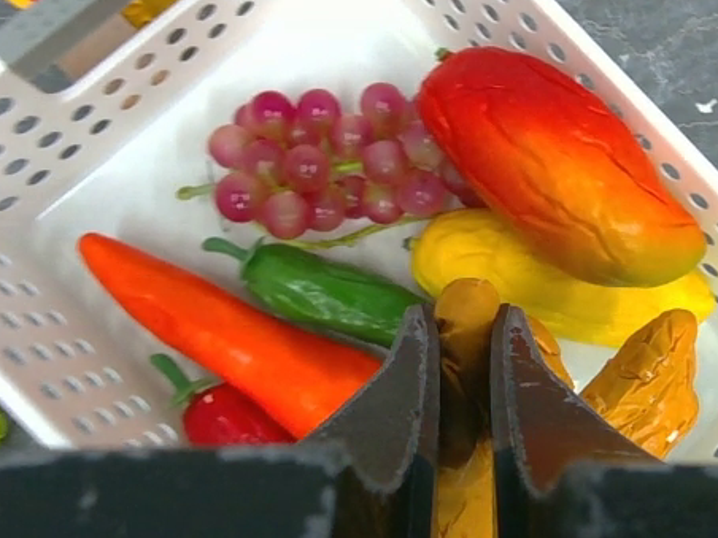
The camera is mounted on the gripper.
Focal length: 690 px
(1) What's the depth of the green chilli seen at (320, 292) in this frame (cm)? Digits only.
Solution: 26.8
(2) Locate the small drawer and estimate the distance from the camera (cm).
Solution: Can't see any small drawer.
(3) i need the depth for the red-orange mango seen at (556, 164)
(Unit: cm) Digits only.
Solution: 21.1
